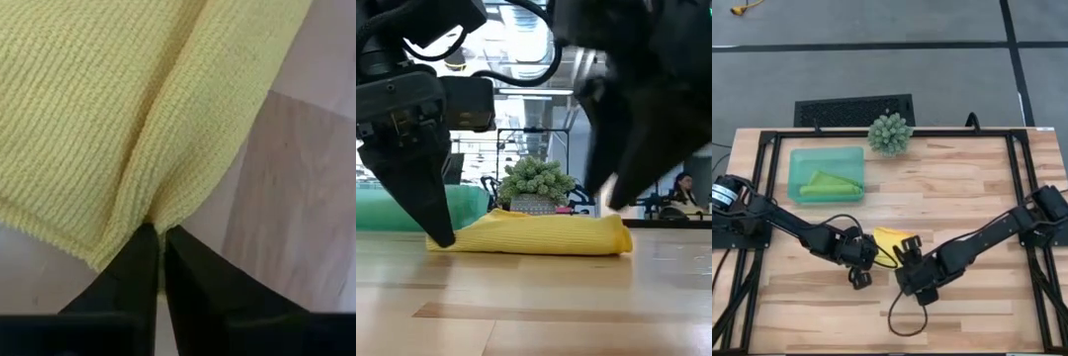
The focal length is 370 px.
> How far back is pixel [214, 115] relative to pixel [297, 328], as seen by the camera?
0.068m, approximately.
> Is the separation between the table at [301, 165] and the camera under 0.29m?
Yep
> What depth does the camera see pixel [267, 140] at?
0.119m or so.
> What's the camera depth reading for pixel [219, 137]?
About 0.109m.
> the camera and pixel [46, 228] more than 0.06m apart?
Yep
